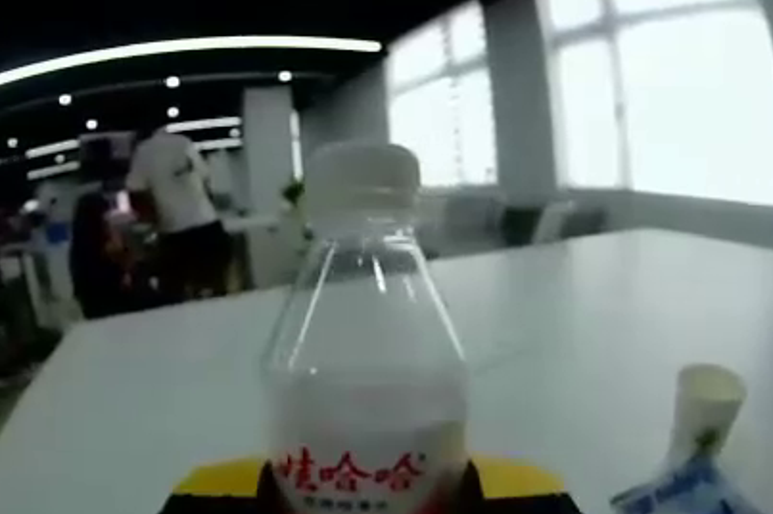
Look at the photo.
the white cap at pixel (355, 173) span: 2.7 cm.
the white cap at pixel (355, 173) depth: 9.0 cm.
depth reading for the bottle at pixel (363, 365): 8.8 cm.
